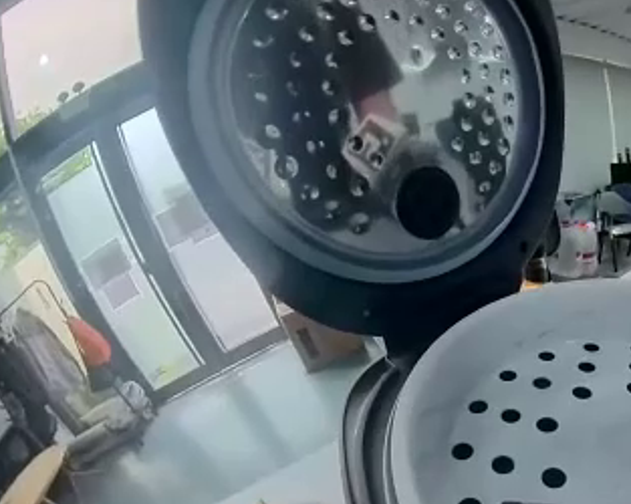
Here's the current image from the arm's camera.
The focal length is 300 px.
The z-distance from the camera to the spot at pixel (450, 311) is 7.5 in.
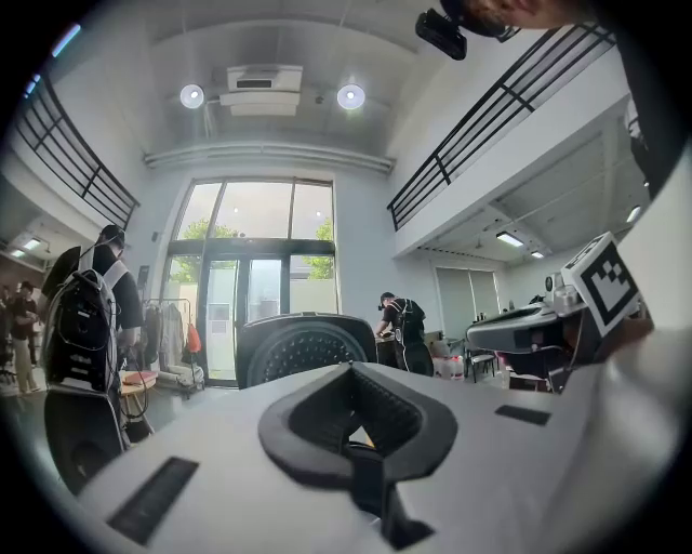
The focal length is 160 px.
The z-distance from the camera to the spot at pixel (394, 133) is 113.1 in.
